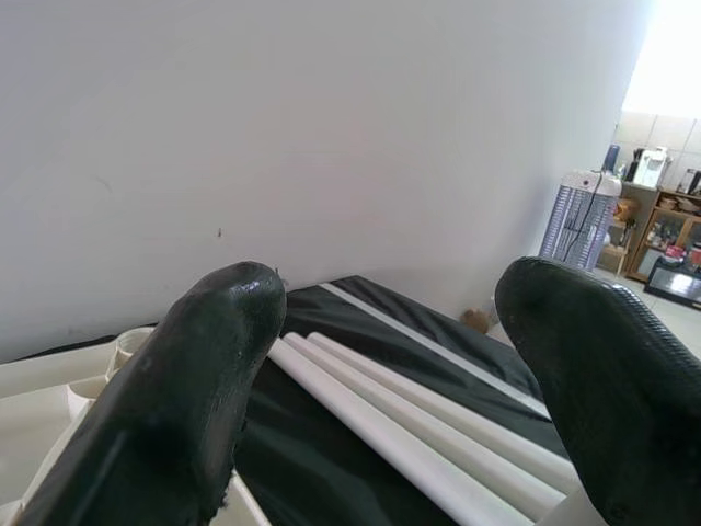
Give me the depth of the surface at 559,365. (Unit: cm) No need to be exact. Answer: About 8 centimetres.
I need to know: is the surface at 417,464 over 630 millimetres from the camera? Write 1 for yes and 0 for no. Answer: 0
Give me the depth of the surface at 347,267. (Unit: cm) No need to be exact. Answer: Around 91 centimetres.
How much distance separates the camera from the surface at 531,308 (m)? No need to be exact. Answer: Maybe 0.09 metres.
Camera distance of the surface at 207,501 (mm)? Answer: It's 65 millimetres away.
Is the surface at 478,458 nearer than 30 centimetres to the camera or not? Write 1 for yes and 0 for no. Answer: 0
